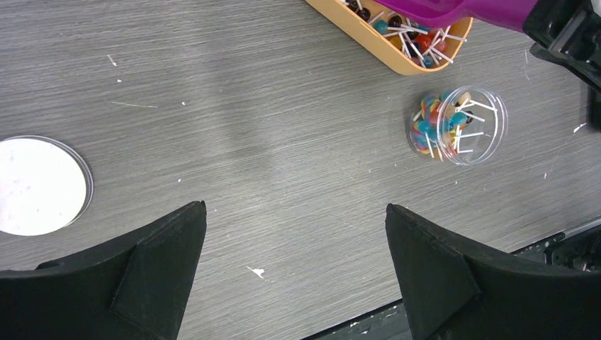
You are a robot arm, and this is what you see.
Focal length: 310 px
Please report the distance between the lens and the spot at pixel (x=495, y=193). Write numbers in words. Four hundred fifteen millimetres.
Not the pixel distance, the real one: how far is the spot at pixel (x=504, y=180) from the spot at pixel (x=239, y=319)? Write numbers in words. Three hundred eighty-six millimetres.
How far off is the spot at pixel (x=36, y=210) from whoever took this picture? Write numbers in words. Two hundred fifty-five millimetres.
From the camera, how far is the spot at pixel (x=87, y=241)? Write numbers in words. Two hundred seventy-nine millimetres.
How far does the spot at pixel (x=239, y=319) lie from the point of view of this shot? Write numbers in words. Three hundred thirty-three millimetres.
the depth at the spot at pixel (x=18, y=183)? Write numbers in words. Two hundred forty-nine millimetres.
